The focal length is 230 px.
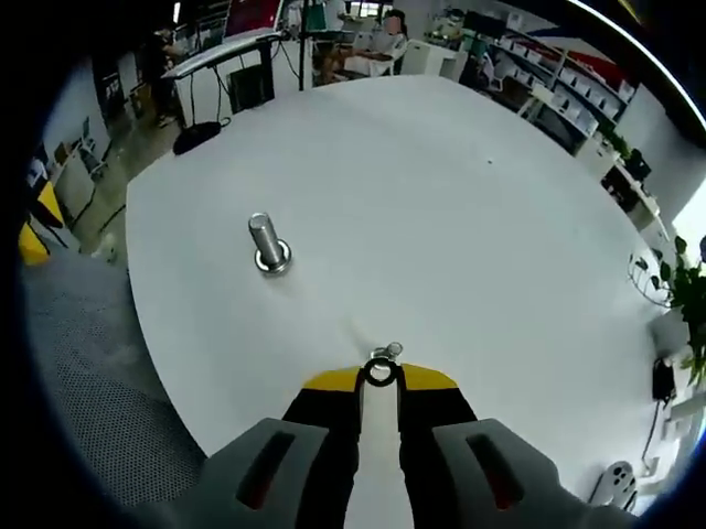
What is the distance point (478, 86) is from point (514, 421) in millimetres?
4775

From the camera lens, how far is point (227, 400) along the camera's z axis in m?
0.15

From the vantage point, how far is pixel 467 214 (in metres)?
0.29

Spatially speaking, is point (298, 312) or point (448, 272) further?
point (448, 272)

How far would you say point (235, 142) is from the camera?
1.085 feet

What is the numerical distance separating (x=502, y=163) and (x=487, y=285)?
1.023 feet

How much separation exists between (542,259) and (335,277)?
0.950ft

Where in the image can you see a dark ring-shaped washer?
[380, 373]

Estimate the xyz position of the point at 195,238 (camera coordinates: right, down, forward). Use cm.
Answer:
(-20.9, -3.2, 22.5)

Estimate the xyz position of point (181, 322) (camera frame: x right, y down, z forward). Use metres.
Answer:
(-0.190, 0.059, 0.175)

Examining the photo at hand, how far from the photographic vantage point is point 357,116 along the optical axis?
0.41 meters

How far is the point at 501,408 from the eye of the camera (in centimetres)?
17.0

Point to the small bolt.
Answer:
(388, 353)

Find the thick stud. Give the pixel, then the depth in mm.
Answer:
(266, 244), 178 mm

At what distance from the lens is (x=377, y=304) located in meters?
0.21

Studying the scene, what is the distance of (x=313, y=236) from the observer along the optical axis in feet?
0.80

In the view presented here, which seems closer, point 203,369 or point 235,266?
point 203,369

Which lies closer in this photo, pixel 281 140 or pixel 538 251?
pixel 538 251

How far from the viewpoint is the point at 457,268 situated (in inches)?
9.65

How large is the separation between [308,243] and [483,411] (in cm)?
24.5
